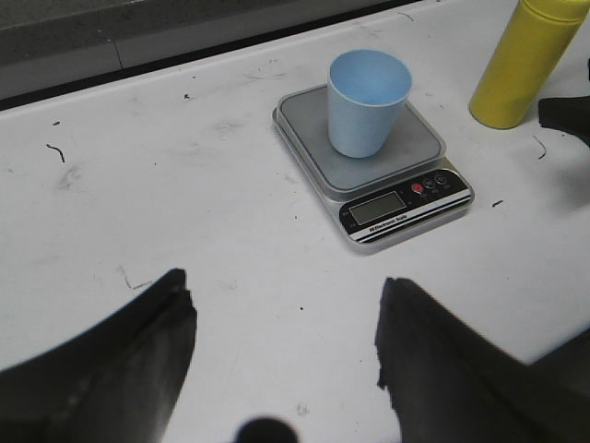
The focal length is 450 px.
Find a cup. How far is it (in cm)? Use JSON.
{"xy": [370, 82], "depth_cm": 44.3}
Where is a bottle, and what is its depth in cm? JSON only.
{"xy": [541, 28], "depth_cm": 44.1}
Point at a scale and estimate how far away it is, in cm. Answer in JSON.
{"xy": [385, 197], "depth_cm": 44.7}
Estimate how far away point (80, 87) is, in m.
0.548
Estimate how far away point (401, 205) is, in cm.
44.4
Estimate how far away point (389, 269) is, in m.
0.426
